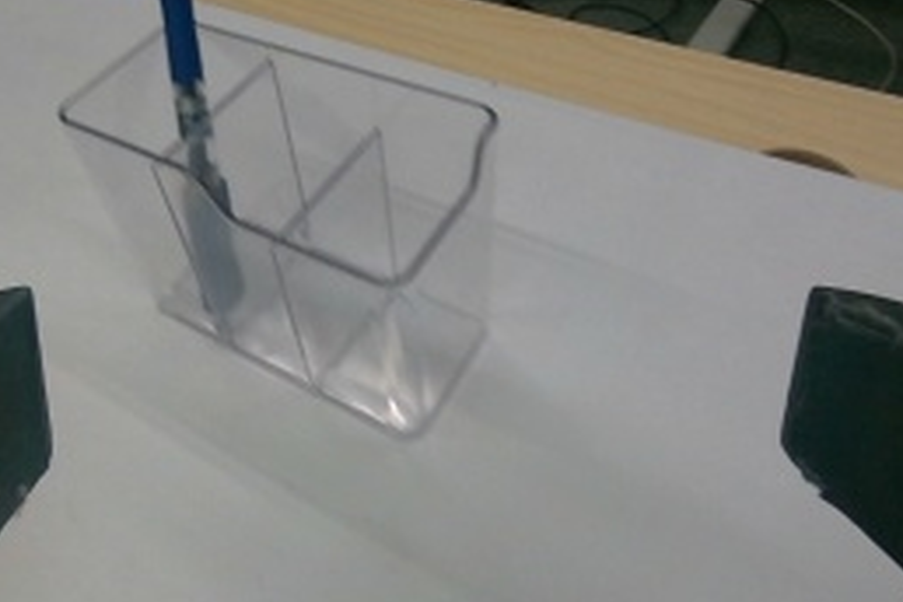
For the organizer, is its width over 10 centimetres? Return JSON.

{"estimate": true}

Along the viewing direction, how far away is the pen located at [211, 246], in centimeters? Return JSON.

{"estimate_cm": 24.1}

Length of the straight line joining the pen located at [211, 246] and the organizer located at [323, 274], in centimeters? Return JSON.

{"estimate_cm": 5.0}

